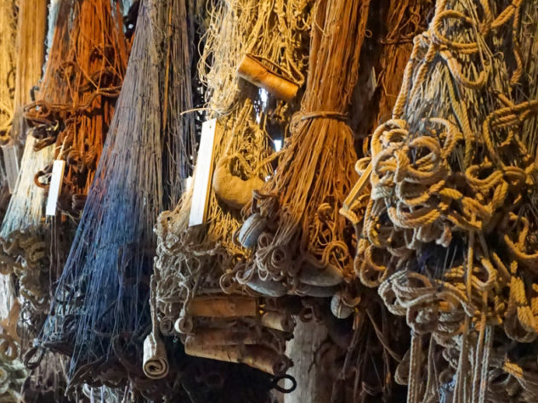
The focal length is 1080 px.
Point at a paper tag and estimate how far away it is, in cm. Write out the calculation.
Position in the image: (203, 174)
Edge pixels: (196, 225), (210, 117)
Size in the image = √((210 - 196)² + (225 - 117)²) = 109 px
Actual size ≈ 17.7 cm
Distance from the camera = focal length × actual size / size in the image = 1080 × 17.7 / 109 = 175.4 cm
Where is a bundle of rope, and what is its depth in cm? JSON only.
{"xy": [131, 178], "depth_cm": 202.2}
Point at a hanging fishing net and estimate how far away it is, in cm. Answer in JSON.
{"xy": [82, 53], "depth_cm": 233.5}
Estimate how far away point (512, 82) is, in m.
1.469
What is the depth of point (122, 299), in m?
1.975
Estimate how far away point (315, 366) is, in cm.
212.7
